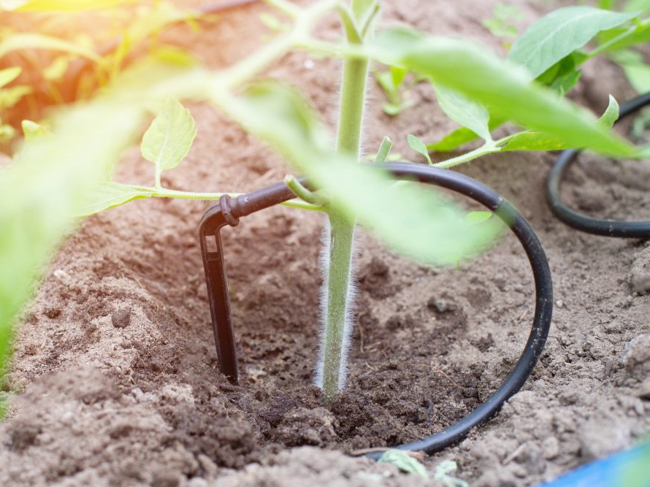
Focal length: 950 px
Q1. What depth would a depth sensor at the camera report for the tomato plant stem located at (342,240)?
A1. 30.3 cm.

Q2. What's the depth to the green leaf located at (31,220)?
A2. 21.4 cm.

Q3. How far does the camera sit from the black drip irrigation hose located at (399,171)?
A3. 27.3 cm.

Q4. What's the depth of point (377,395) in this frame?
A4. 32.8 cm.

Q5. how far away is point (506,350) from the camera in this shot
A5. 33.8 cm.

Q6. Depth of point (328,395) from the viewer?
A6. 32.7 cm.

